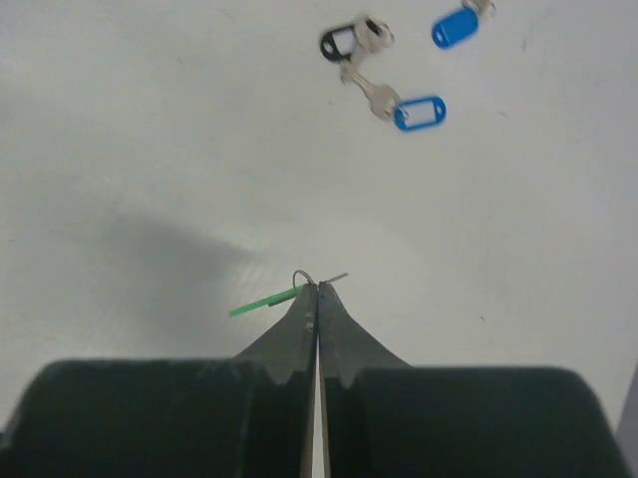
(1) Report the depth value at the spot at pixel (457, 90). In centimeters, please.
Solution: Around 31 cm.
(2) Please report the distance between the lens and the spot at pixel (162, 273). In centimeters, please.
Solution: Around 23 cm.
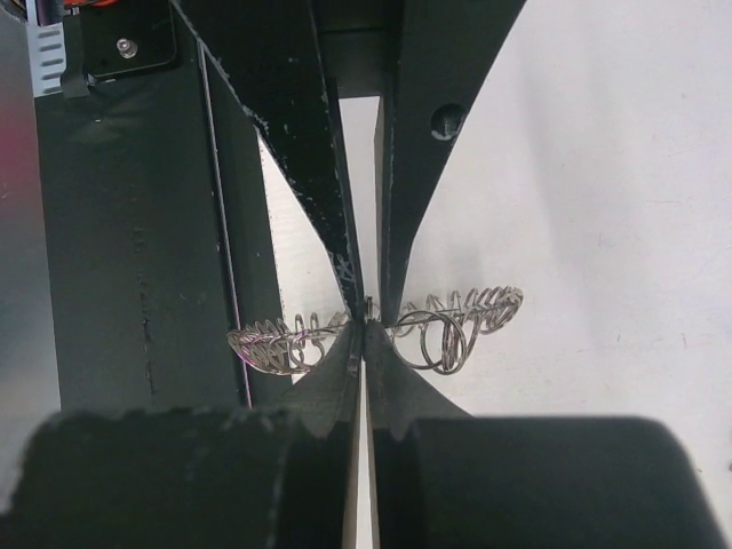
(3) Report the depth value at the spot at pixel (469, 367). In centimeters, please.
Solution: Around 30 cm.
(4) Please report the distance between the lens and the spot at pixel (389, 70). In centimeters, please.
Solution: Around 9 cm.
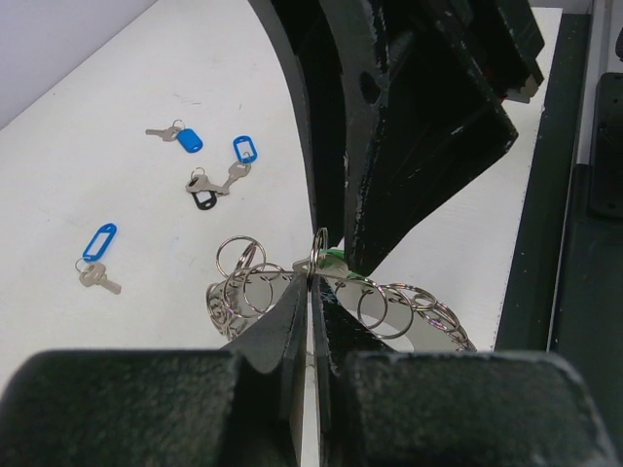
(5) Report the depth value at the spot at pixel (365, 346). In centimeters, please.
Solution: Around 8 cm.
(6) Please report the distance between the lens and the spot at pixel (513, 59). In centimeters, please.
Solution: Around 12 cm.
